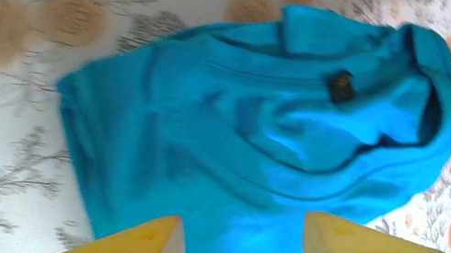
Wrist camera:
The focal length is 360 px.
Question: To get my fingers lined up with the small dark tag at pixel (338, 86), which way and how far do I move sideways, in meters? Format: JSON Count left as positive.
Answer: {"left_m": -0.051}

Question: Measured only along the gripper's pointing direction, how far away from the fingertips is the small dark tag at pixel (338, 86), in meters? Format: JSON
Answer: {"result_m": 0.104}

